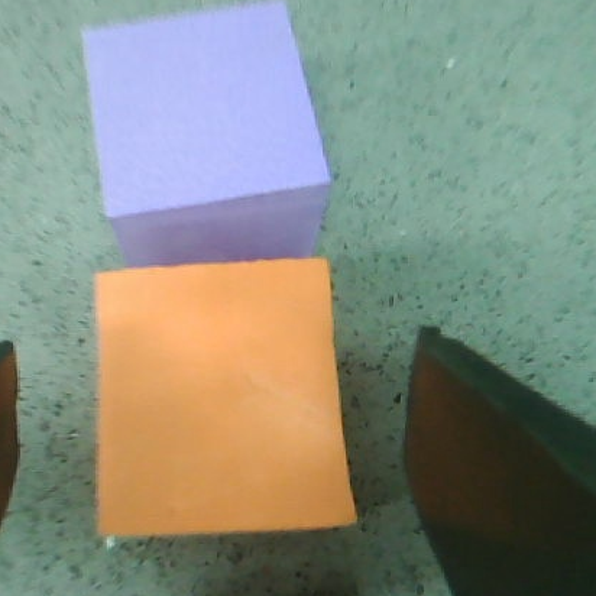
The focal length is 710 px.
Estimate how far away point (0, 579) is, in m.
0.206
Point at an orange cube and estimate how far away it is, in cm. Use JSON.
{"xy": [223, 434], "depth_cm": 16.3}
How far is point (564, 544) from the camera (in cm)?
7.6
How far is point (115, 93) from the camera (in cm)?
20.0
